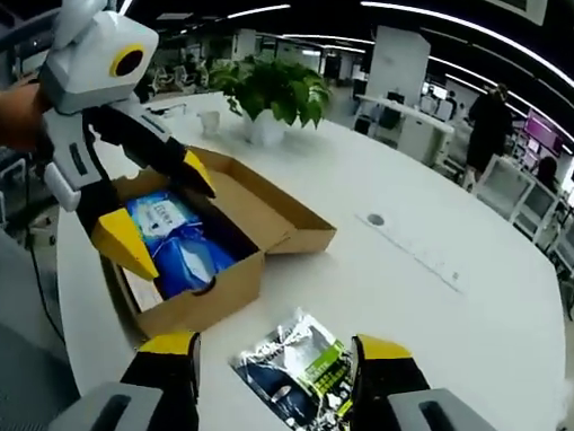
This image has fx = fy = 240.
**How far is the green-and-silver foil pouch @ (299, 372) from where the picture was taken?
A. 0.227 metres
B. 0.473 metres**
A. 0.227 metres

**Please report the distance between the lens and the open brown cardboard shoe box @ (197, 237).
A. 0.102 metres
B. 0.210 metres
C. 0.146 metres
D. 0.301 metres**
D. 0.301 metres

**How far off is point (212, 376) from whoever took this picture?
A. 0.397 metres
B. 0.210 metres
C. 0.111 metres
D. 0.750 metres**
B. 0.210 metres

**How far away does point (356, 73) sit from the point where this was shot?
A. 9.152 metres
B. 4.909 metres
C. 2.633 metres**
B. 4.909 metres

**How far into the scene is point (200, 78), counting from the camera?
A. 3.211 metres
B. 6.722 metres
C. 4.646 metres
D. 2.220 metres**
C. 4.646 metres

